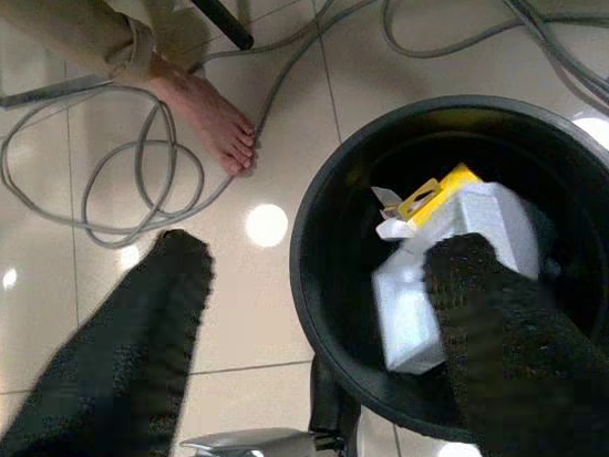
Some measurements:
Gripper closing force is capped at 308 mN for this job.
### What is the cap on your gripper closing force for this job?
Your gripper closing force is capped at 308 mN.

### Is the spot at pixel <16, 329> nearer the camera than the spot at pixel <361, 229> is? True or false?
false

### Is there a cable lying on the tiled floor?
Yes, a grey cable is looped across the floor tiles.

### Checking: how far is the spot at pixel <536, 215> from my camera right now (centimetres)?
Somewhere near 38.7 centimetres.

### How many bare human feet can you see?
One bare foot.

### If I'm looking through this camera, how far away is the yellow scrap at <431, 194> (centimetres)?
I'd estimate 39.8 centimetres.

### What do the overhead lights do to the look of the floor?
They leave bright reflected glare spots.

